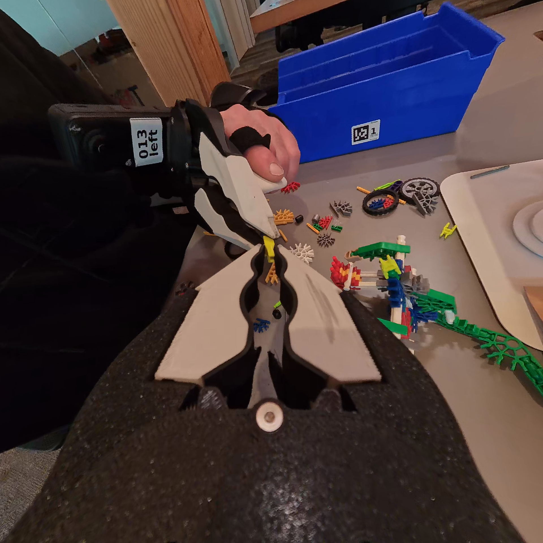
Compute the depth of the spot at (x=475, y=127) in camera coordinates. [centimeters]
33.7
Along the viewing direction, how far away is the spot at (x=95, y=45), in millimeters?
2212
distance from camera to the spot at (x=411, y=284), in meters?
0.156
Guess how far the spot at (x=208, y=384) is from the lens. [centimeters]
6.3
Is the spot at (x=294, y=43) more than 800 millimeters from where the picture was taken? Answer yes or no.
yes
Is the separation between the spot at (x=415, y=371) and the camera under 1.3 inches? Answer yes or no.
no
